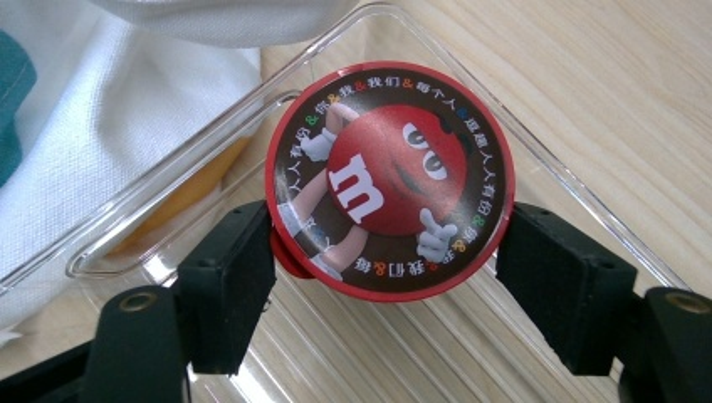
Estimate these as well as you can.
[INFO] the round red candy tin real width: 56 millimeters.
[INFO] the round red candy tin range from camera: 81 millimeters.
